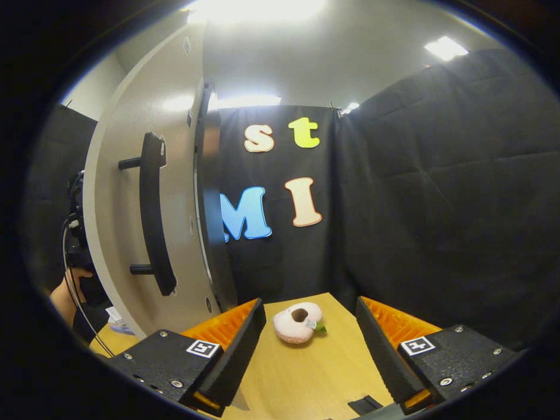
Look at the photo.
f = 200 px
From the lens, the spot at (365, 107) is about 86.9 centimeters away.
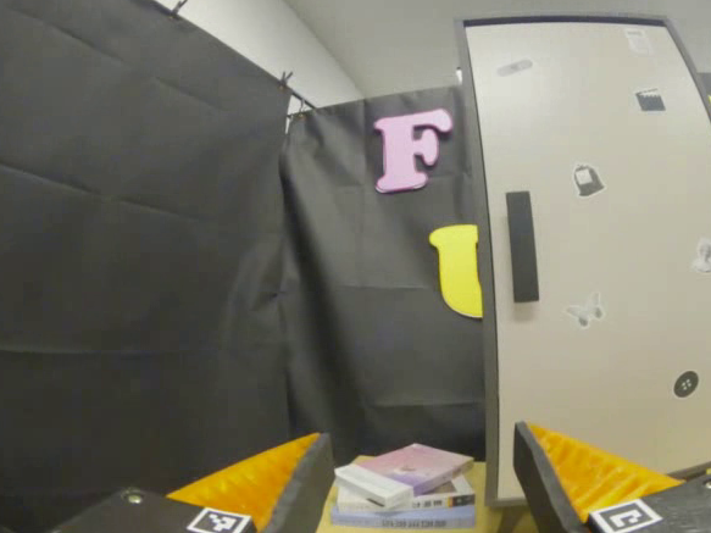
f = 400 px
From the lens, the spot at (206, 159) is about 100.2 centimeters away.
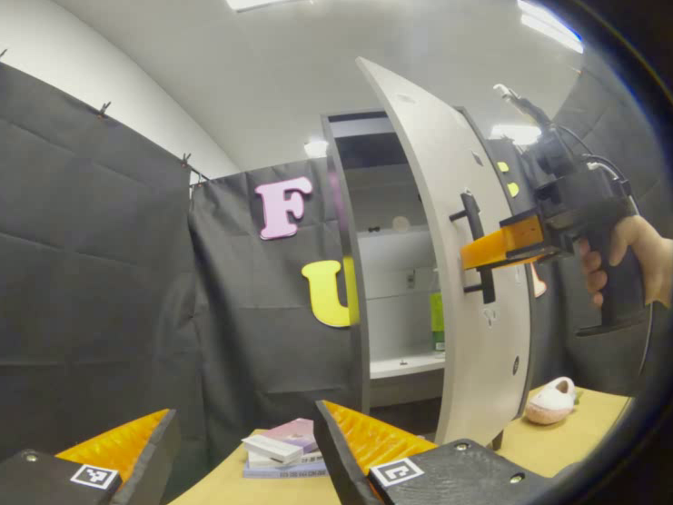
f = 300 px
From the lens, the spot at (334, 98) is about 226.8 centimeters away.
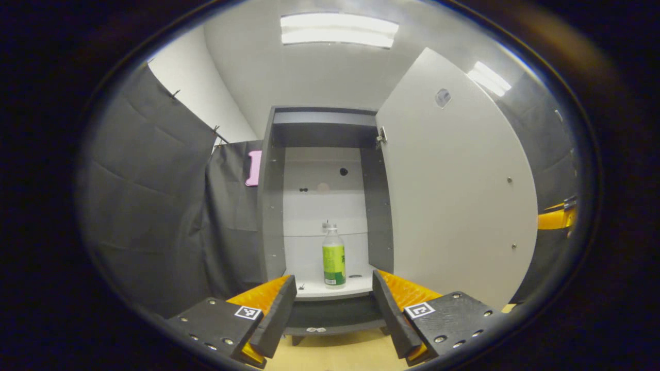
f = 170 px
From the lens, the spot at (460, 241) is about 18.7 centimeters away.
